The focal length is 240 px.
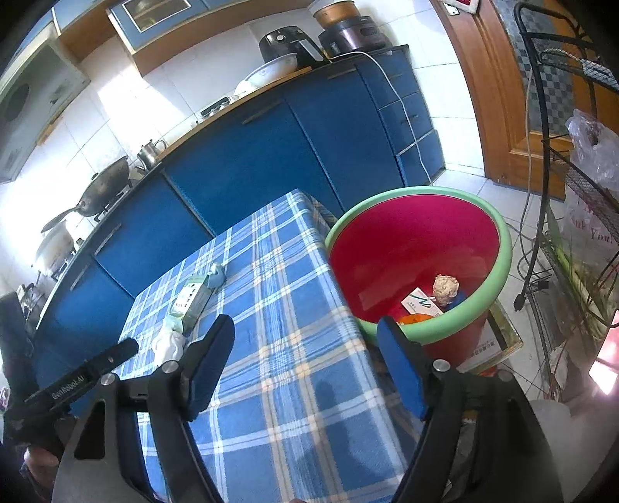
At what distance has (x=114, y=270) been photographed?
0.604 meters

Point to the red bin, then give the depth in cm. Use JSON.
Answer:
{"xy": [418, 248], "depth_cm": 39.0}

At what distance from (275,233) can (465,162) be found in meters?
1.258

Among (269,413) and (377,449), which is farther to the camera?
(269,413)

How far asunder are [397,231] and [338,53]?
3.314ft

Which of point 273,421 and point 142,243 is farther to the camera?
point 142,243

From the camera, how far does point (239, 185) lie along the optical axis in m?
0.728

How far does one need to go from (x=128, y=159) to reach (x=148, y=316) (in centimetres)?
92.2

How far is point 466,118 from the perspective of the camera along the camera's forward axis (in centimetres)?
84.3

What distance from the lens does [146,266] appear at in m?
0.664

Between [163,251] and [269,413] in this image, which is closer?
[269,413]

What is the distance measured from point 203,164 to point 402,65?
40.88 inches

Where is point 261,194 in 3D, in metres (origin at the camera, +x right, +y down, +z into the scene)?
(-0.155, -0.208, 0.777)

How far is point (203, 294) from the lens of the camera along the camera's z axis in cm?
33.4

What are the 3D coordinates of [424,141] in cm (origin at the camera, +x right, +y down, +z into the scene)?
(62.5, -61.2, 104.4)

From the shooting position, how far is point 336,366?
172 millimetres

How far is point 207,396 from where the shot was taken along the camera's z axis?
2.92 inches

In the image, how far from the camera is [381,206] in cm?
35.6

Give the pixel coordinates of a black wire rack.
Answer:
(573,163)
